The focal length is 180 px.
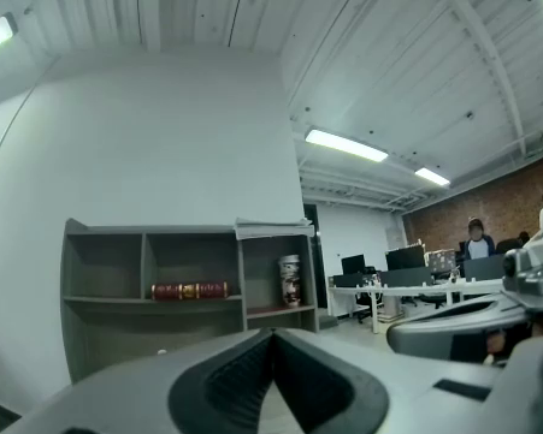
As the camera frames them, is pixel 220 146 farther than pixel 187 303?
Yes

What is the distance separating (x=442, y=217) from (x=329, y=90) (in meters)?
4.07

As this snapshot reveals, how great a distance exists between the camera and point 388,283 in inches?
88.19

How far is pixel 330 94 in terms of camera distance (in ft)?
5.61

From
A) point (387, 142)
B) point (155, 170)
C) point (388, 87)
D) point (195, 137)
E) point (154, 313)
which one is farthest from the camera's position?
point (387, 142)

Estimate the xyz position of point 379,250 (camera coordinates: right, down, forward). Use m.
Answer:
(2.602, 0.762, 3.925)

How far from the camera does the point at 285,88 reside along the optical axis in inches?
64.56

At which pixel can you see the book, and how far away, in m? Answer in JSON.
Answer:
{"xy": [188, 290], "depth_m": 0.440}

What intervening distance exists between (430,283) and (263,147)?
90.82 inches

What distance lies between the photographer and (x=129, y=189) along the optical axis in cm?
64.6

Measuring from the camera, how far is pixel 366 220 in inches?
160.98

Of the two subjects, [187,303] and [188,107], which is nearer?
[187,303]

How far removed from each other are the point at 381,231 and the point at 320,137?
11.324ft

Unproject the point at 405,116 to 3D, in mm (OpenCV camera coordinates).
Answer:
(1679, -1340, 1898)

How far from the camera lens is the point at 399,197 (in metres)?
3.80

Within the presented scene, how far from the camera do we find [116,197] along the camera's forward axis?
0.62m

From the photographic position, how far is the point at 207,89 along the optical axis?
3.096 ft

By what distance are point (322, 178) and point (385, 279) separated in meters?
1.95
